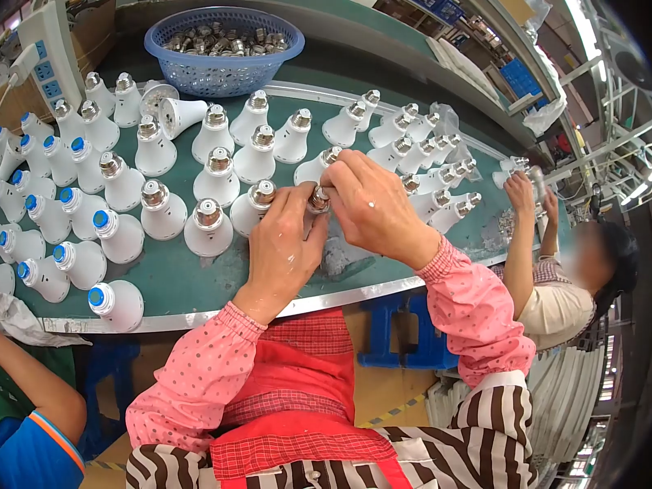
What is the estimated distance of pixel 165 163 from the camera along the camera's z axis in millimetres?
283

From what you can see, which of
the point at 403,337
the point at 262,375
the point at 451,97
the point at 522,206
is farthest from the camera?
the point at 403,337

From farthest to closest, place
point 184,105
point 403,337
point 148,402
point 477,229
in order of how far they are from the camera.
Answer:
point 403,337, point 477,229, point 184,105, point 148,402

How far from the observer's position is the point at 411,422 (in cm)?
122.3

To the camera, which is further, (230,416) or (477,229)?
(477,229)

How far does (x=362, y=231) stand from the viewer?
247 mm

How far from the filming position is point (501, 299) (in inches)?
10.25

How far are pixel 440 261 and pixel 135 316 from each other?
355 millimetres

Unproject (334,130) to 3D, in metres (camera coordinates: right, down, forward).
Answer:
(0.017, -0.204, 0.417)

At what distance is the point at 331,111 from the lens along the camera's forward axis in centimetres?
45.9

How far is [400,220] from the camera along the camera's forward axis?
0.787 ft

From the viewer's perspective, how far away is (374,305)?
112.7 cm

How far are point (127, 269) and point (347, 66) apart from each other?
2.153 feet

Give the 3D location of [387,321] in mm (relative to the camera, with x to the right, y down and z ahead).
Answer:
(275, 337, 1048)

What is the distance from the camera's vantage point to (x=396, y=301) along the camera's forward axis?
3.485 ft

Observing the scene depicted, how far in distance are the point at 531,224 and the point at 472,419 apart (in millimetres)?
448

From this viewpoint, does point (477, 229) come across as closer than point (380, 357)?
Yes

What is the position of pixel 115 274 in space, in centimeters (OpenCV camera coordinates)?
(-26.6, 3.8, 23.4)

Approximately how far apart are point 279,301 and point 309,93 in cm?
40.3

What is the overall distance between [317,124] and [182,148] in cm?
24.7

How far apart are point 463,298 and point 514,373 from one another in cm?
13.8

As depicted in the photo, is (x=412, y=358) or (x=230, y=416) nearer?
(x=230, y=416)

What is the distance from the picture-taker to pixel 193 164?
313 millimetres
